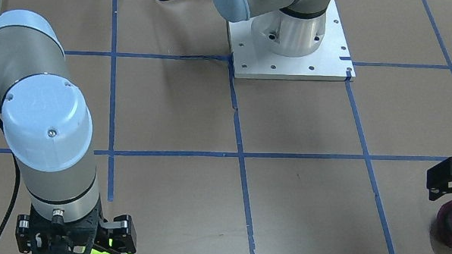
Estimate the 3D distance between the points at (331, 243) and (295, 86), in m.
0.350
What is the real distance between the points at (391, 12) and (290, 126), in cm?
42.8
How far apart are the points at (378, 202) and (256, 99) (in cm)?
30.2
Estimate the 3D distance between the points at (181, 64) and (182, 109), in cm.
11.9
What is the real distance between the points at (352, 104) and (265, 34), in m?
0.227
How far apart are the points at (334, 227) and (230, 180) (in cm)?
19.8
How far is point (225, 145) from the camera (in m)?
0.991
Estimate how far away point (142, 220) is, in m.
0.905
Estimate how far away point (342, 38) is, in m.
1.141
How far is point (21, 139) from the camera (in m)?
0.454
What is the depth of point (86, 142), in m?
0.485
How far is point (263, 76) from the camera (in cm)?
108.1
